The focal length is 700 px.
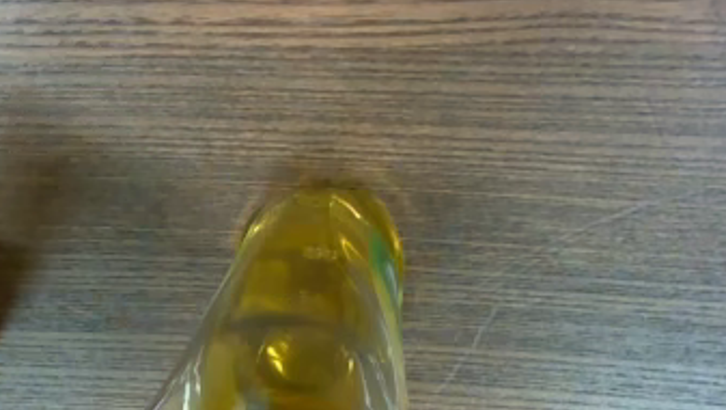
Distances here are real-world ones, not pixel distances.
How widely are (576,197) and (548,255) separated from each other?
18 millimetres

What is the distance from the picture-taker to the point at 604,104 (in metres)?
0.20

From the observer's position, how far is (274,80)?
0.18m

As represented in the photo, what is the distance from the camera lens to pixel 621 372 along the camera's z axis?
217 mm

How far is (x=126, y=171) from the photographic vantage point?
0.19 m

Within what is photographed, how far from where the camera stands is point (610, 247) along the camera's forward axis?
8.09 inches

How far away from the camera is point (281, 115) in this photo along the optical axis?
0.19 metres

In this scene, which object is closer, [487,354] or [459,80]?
[459,80]

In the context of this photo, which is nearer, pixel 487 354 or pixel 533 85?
pixel 533 85

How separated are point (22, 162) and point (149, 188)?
0.119ft

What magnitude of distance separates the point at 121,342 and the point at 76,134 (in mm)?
64

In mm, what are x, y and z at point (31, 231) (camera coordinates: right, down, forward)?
(-96, 7, 190)

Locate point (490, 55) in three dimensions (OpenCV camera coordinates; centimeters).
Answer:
(3.1, -3.8, 18.8)

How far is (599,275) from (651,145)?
37mm

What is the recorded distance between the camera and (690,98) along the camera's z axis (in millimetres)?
196

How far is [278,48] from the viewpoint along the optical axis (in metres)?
0.18

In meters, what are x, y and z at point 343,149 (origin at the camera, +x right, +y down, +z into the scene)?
(-0.006, -0.014, 0.192)

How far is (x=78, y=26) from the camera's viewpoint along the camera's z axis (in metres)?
0.18

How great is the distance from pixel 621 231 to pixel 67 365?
166mm

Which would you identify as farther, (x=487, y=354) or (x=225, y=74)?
(x=487, y=354)

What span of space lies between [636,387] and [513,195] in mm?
73
